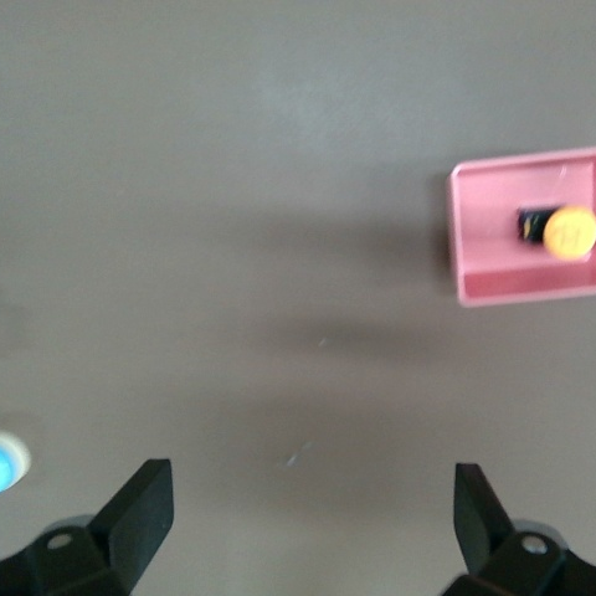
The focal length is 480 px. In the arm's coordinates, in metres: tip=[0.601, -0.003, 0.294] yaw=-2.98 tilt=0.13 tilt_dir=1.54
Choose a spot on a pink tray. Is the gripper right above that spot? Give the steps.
Pink tray: at (499, 270)
Going straight down, the gripper lands at: (342, 288)
Error right in the image ≈ 0.146 m
Error up in the image ≈ 0.018 m
Image right, in the arm's axes = (cos(yaw), sin(yaw)) = (cos(-2.98), sin(-2.98)) = (-0.987, -0.161)
Image up, in the arm's axes = (-sin(yaw), cos(yaw)) = (0.161, -0.987)
Move = error right · image right + error up · image up = 0.146 · (-0.987, -0.161) + 0.018 · (0.161, -0.987) = (-0.141, -0.041) m
New position = tip + move = (0.601, -0.003) + (-0.141, -0.041) = (0.460, -0.044) m
Length of the move = √((-0.141)² + (-0.041)²) = 0.147 m
Lined up (within 0.02 m)? 0.147 ≥ 0.02, so no
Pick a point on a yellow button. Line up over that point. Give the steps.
Yellow button: at (571, 229)
Going straight down, the gripper lands at: (342, 288)
Error right in the image ≈ 0.174 m
Error up in the image ≈ 0.063 m
Image right, in the arm's axes = (cos(yaw), sin(yaw)) = (cos(-2.98), sin(-2.98)) = (-0.987, -0.161)
Image up, in the arm's axes = (-sin(yaw), cos(yaw)) = (0.161, -0.987)
Move = error right · image right + error up · image up = 0.174 · (-0.987, -0.161) + 0.063 · (0.161, -0.987) = (-0.162, -0.090) m
New position = tip + move = (0.601, -0.003) + (-0.162, -0.090) = (0.439, -0.093) m
Length of the move = √((-0.162)² + (-0.090)²) = 0.185 m
Lined up already (within 0.02 m)? 0.185 ≥ 0.02, so no
